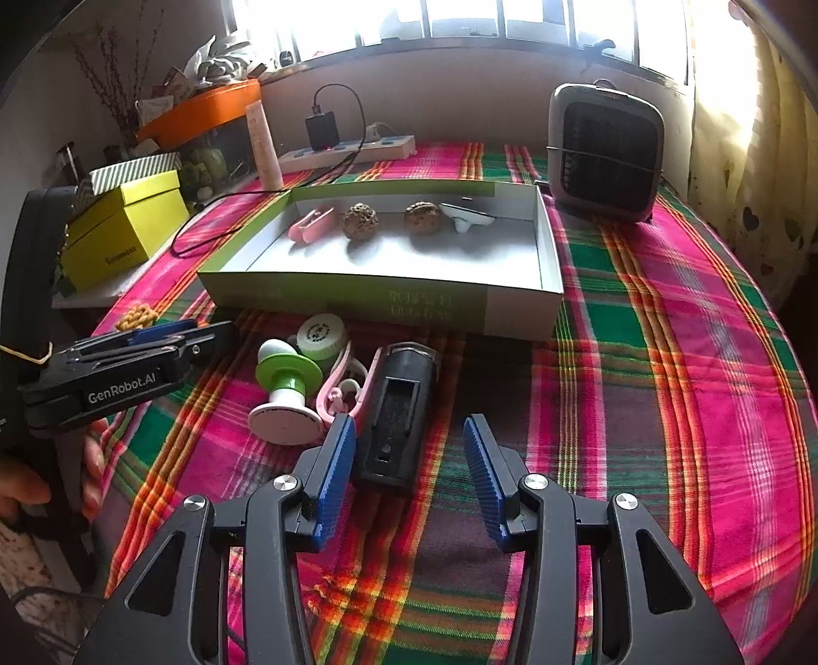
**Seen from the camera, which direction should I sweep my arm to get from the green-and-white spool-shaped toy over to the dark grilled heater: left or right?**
right

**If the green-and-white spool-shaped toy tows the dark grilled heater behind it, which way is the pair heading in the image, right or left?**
left

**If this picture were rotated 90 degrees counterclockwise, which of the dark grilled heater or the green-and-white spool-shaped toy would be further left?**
the dark grilled heater

